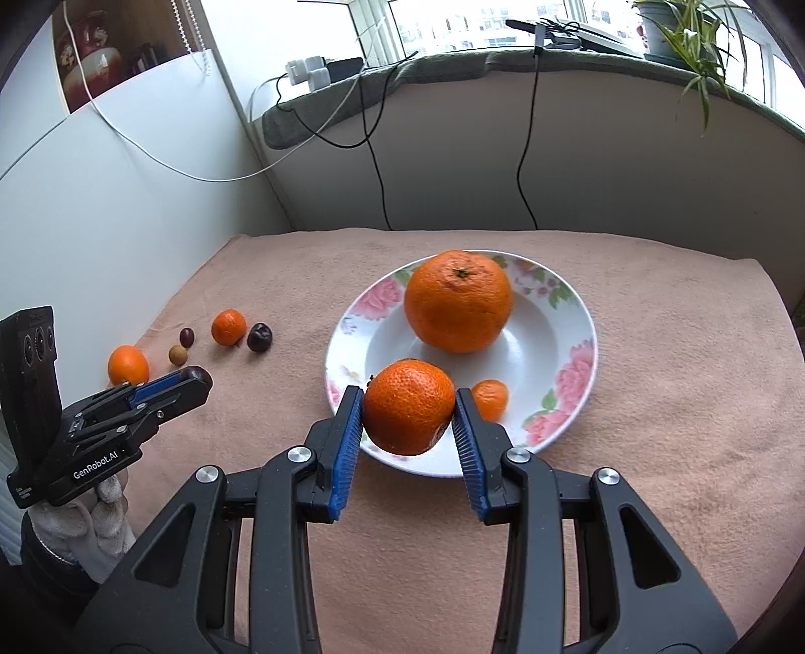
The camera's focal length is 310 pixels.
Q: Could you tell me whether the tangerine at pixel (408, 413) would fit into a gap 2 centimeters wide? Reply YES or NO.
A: NO.
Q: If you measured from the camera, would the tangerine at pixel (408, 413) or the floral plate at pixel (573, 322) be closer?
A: tangerine
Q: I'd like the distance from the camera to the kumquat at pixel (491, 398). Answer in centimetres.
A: 16.3
